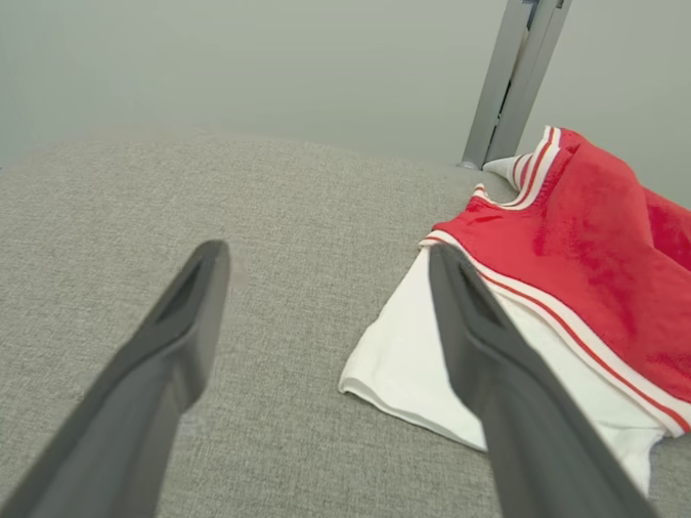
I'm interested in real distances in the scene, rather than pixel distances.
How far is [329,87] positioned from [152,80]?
0.892 feet

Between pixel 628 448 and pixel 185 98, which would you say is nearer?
pixel 628 448

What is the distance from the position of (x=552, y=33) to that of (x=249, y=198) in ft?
1.693

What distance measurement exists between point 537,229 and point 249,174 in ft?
0.668

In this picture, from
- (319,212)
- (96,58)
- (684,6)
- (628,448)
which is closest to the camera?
(628,448)

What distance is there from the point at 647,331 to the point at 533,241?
0.088 metres

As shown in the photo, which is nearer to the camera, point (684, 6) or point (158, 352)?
point (158, 352)

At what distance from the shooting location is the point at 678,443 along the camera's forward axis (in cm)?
22.6

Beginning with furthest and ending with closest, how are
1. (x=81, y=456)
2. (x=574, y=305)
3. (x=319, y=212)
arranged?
(x=319, y=212), (x=574, y=305), (x=81, y=456)

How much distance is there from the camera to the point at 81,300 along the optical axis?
245 mm

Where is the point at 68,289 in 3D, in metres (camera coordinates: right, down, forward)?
(-0.144, 0.016, 0.251)

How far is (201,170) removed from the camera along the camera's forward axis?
0.366 meters

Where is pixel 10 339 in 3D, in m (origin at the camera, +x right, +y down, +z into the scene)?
(-0.155, 0.038, 0.223)

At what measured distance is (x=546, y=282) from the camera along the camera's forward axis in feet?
0.926

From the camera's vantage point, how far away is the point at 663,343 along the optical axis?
0.240m

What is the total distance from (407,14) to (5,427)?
25.06 inches

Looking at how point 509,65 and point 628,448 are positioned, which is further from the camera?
point 509,65

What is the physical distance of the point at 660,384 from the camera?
0.771ft

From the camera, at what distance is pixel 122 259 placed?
27.3 centimetres

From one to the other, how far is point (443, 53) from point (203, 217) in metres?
0.490

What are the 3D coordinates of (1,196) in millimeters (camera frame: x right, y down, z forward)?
(-235, -43, 322)

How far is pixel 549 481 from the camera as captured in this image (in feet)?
0.210

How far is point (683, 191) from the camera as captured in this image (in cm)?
74.5
